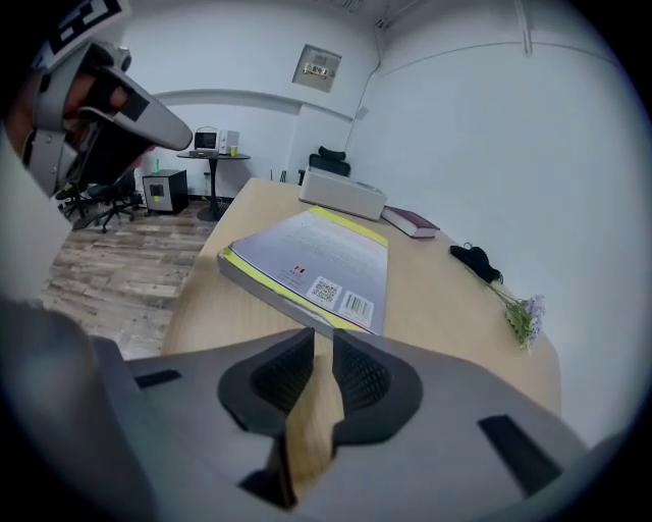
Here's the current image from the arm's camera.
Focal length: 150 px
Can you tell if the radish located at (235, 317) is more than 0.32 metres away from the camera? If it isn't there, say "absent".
absent

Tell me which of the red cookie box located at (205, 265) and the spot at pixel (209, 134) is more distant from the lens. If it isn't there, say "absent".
absent

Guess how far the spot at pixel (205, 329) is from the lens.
0.104 metres

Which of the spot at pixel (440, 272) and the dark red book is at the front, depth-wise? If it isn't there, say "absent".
the spot at pixel (440, 272)

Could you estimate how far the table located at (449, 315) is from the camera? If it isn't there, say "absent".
0.200 metres

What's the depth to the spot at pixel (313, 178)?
0.384 metres

